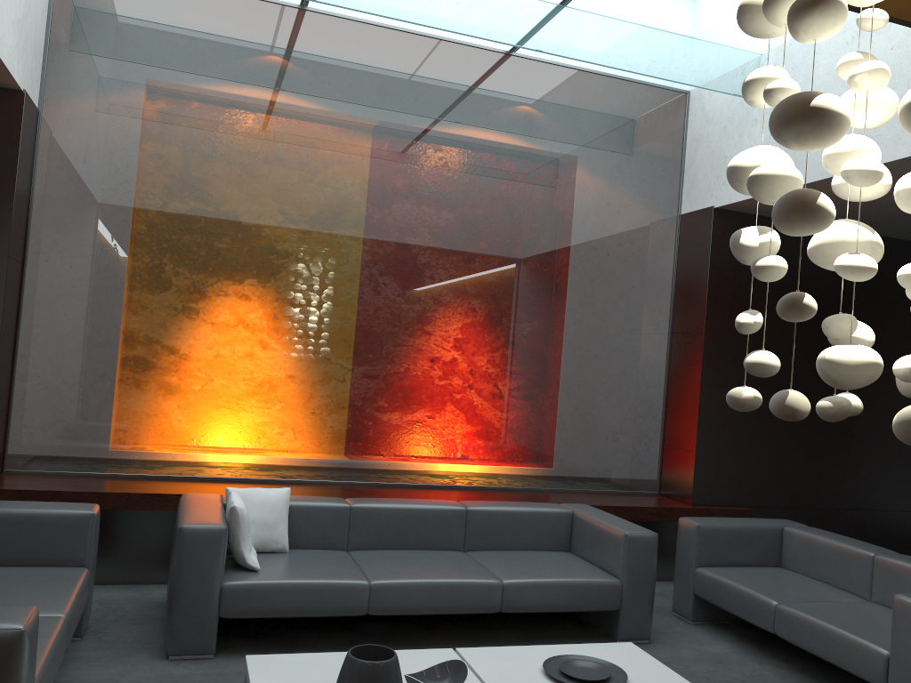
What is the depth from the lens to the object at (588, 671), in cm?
370.4
